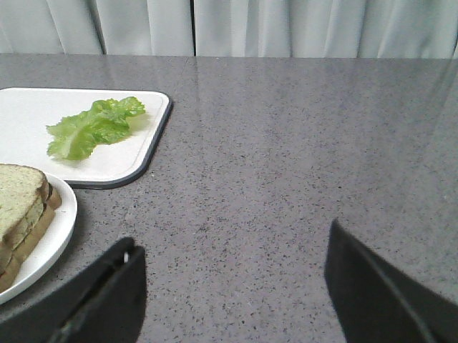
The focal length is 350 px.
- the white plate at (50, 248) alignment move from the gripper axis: left: 17.1 cm; down: 12.2 cm
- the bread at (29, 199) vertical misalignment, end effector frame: down: 8.0 cm
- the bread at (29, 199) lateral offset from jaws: left: 19.2 cm
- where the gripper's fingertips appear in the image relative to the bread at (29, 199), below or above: below
